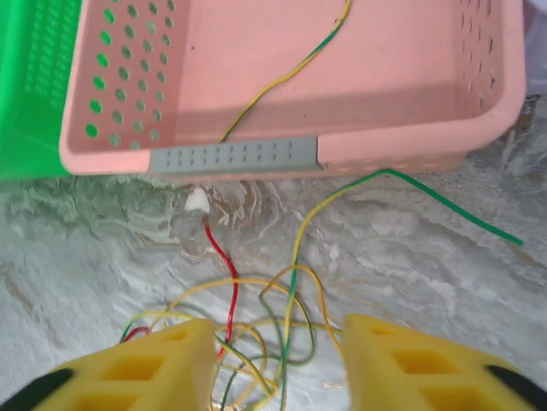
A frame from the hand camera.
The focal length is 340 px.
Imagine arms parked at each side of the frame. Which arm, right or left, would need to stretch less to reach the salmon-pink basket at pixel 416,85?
right
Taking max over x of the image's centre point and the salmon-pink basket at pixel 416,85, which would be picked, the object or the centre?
the object
